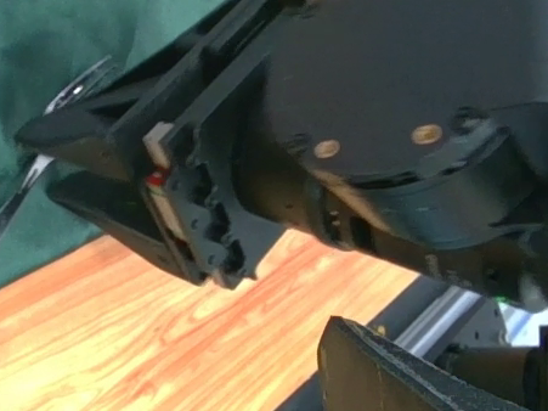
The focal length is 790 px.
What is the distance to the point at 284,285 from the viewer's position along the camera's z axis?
0.483 metres

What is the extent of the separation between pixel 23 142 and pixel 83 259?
70mm

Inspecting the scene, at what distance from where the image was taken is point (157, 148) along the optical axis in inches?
10.44

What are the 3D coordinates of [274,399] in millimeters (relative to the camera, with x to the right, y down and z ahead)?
(-2, 111, 459)

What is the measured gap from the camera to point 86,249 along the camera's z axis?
0.367m

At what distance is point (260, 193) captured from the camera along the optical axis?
0.912 ft

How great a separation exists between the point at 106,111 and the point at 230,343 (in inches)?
7.09

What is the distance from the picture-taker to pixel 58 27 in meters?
0.372

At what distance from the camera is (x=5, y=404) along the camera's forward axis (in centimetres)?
31.9

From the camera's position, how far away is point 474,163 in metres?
0.177

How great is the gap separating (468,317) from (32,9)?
0.414 metres

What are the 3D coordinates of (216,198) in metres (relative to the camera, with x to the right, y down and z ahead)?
(-0.021, -0.002, 0.282)

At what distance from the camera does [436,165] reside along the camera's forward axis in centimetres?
17.2

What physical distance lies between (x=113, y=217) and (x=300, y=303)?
198mm

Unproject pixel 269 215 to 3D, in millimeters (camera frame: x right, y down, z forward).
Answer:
(-3, 4, 287)

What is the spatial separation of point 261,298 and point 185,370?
0.076m

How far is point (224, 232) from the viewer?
0.293 meters
